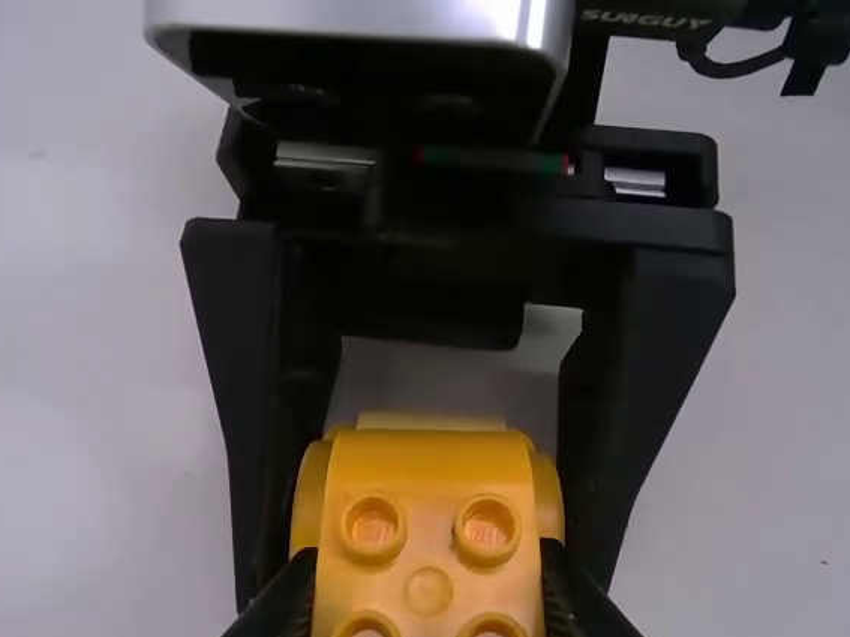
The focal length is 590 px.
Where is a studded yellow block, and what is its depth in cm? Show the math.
Position in the image: (427, 520)
Opposite edges: (318, 571), (540, 571)
Apparent span = 540 - 318 = 222 px
True span ≈ 3.2 cm
Depth = focal length * true span / apparent span = 590 * 3.2 / 222 = 8.5 cm
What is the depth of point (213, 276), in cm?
10.9
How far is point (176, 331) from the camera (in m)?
0.175
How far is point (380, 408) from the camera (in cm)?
16.5
